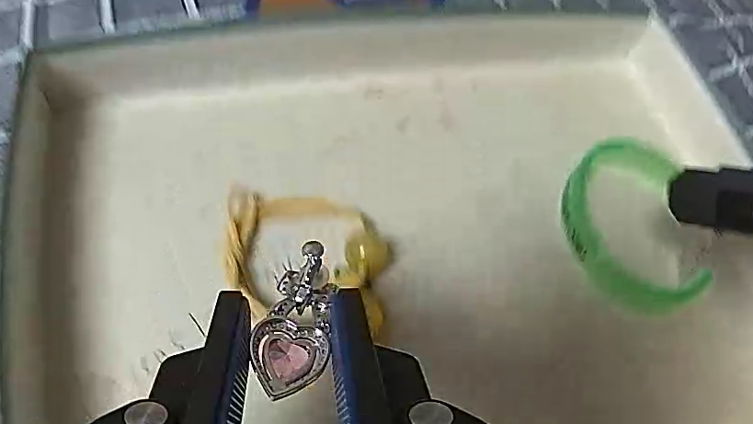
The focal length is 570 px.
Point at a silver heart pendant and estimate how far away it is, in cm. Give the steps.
Pixel: (287, 352)
Opposite edges: (271, 315), (307, 387)
Apparent size = sqrt((307 - 271)**2 + (387 - 315)**2) = 80 px
True size ~ 1.9 cm
Depth = focal length * true size / apparent size = 570 * 1.9 / 80 = 13.5 cm
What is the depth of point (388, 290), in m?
0.178
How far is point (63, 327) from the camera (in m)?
0.160
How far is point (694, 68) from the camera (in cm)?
21.9
